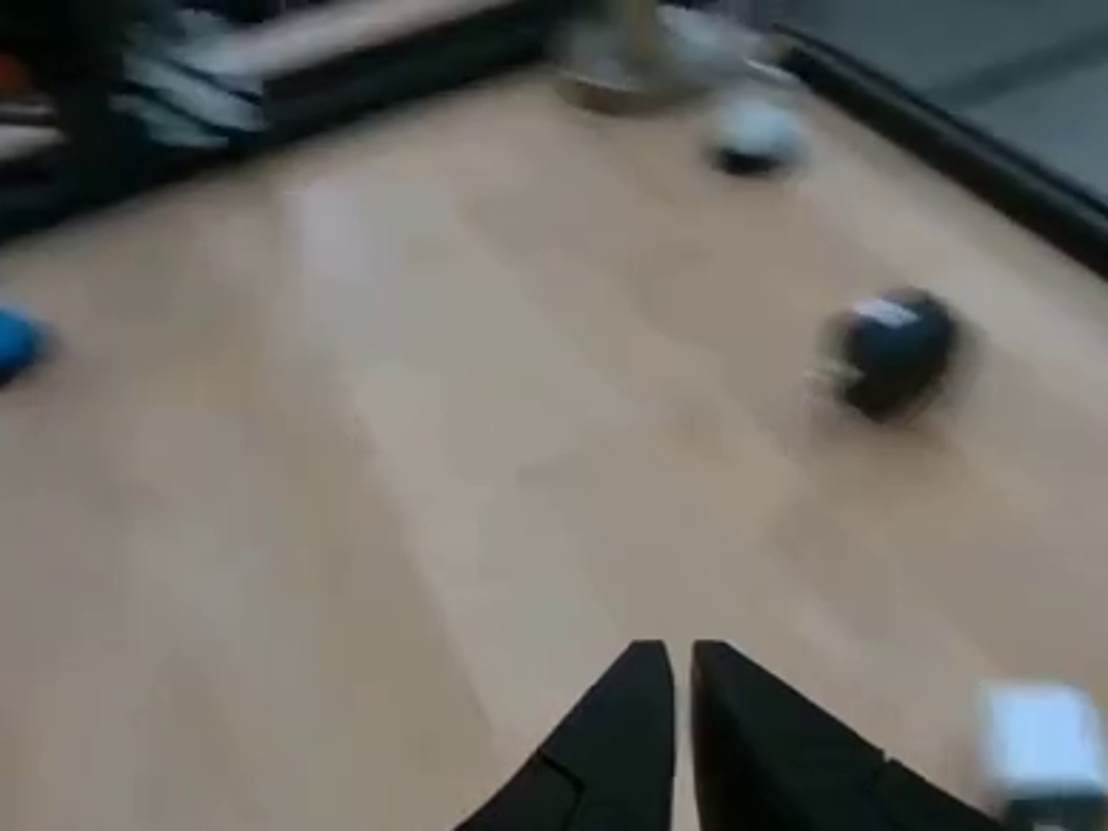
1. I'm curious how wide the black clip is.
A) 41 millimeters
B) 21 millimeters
A
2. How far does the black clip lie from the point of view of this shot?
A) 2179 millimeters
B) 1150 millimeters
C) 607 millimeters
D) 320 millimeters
D
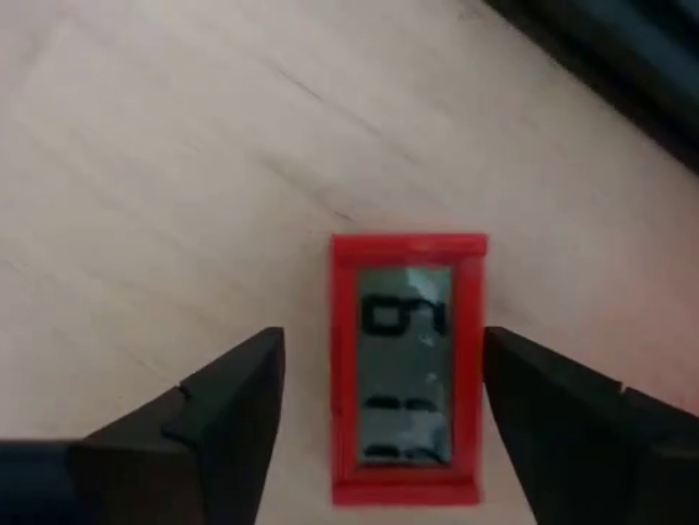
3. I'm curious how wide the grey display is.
20 millimeters.
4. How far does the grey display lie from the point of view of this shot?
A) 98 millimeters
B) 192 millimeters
A
